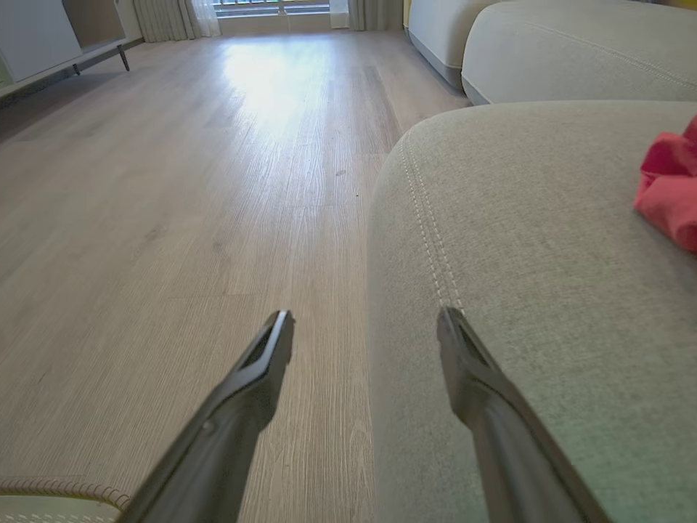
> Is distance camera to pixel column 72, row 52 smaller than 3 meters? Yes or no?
Yes.
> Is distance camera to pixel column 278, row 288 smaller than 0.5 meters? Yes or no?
No.
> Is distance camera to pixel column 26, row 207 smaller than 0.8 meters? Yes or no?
No.
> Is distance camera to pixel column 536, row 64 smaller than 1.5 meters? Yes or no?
Yes.
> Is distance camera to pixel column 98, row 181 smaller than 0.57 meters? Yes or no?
No.
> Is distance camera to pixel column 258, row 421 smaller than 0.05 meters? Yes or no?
No.
